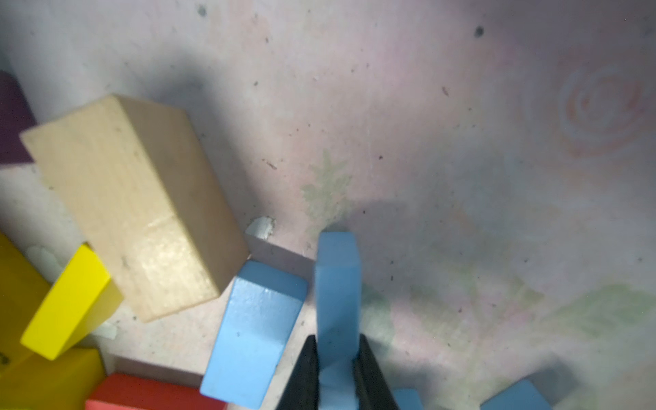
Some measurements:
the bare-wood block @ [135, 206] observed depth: 7 centimeters.
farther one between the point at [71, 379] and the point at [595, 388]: The point at [595, 388].
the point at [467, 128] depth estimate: 9 centimeters.
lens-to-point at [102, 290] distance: 8 centimeters.
